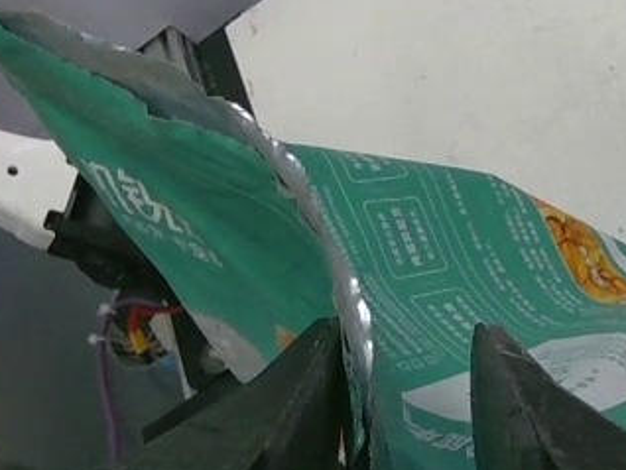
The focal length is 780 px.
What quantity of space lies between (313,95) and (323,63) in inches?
1.26

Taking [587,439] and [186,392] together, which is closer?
[587,439]

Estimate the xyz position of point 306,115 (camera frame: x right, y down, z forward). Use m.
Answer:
(-0.004, -0.102, 0.671)

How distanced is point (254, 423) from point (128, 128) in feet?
0.33

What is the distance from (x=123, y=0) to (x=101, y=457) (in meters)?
0.43

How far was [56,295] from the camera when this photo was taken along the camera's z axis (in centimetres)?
74.5

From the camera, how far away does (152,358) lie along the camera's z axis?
0.65 m

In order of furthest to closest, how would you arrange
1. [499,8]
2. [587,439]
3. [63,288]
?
[63,288], [499,8], [587,439]

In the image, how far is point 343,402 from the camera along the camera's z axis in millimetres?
136

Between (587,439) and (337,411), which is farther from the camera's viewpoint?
(337,411)

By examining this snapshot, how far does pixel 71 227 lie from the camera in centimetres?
52.4

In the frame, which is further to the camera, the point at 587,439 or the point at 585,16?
the point at 585,16

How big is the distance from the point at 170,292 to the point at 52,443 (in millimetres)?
182

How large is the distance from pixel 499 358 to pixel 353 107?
1.777 feet

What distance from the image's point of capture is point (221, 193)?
17.2 cm

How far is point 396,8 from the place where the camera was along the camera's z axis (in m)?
0.66

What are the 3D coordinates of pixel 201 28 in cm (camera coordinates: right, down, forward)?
(-11.3, -21.3, 82.5)

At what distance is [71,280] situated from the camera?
742 mm

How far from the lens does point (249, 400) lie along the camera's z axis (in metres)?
0.10

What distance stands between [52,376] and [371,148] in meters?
0.34

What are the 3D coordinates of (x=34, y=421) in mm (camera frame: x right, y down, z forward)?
(-234, 159, 693)

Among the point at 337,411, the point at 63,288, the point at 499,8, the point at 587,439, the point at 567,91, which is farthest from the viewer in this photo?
the point at 63,288

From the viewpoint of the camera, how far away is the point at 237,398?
10.6 centimetres
